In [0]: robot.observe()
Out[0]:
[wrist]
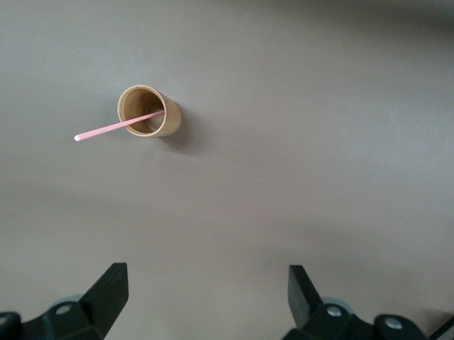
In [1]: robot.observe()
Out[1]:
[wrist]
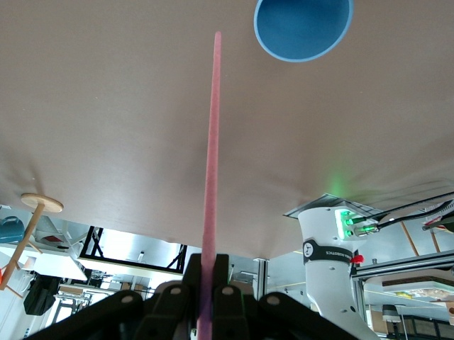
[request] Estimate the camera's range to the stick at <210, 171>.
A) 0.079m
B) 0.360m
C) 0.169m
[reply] C
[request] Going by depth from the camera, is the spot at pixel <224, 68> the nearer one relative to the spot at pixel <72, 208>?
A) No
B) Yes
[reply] B
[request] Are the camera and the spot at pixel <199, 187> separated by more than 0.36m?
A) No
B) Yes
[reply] B
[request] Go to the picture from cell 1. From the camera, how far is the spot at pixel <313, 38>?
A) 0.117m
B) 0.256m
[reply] B
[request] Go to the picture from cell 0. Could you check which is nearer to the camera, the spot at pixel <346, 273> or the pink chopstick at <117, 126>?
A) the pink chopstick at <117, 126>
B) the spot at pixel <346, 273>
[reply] A
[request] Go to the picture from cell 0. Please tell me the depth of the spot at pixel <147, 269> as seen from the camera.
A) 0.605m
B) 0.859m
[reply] A
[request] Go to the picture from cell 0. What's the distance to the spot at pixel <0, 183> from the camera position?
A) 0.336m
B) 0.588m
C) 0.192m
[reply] B
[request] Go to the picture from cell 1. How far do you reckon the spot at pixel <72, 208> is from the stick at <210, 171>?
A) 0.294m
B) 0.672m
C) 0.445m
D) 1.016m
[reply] D
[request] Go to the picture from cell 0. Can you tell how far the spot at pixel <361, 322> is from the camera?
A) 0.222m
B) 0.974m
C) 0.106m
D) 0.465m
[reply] C
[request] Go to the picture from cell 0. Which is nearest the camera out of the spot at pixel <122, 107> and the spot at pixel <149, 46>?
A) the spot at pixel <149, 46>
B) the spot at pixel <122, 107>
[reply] B
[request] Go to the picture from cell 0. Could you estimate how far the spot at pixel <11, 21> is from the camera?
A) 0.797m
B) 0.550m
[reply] B
